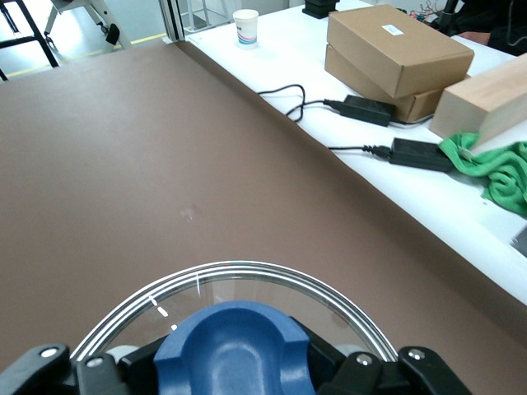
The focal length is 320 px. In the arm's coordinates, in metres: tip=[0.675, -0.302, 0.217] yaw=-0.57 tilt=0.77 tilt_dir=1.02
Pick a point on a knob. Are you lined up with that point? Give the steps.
Knob: pixel (235, 350)
Where the gripper would land if lowered straight down: (264, 392)
Gap right in the image ≈ -0.001 m
Gap up in the image ≈ -0.022 m (measured in the arm's xy plane; from this camera angle, the point appears above the landing spot)
Image right, in the arm's axes = (cos(yaw), sin(yaw)) = (cos(-0.57), sin(-0.57)) = (0.842, -0.540)
Image up, in the arm's axes = (-sin(yaw), cos(yaw)) = (0.540, 0.842)
Move = gap right · image right + gap up · image up = -0.001 · (0.842, -0.540) + (-0.022) · (0.540, 0.842) = (-0.013, -0.018) m
Target = tip + move = (0.675, -0.302) + (-0.013, -0.018) = (0.662, -0.320) m
Length of the move = √((-0.013)² + (-0.018)²) = 0.022 m
Lined up (within 0.02 m)? 0.022 ≥ 0.02, so no
